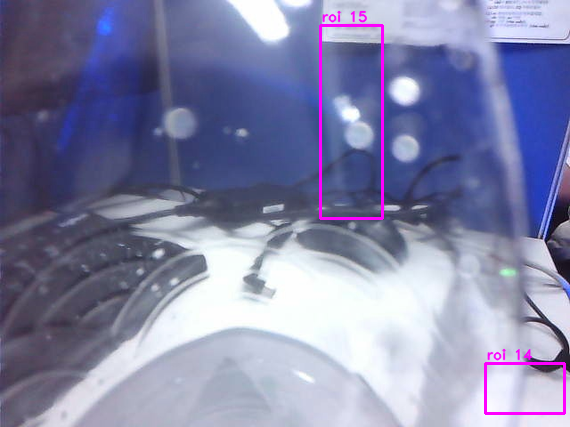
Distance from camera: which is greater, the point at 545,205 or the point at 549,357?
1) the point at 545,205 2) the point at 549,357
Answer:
1
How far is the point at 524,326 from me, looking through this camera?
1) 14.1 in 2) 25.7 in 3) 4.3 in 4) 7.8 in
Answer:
1
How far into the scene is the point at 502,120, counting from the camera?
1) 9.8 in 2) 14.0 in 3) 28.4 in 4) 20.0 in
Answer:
4
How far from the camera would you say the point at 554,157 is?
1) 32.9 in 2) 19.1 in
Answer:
2
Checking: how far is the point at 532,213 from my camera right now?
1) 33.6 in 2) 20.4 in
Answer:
2
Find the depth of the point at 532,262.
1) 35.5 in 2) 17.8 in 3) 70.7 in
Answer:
2
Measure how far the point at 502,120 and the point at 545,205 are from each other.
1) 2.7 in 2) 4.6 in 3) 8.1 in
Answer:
2
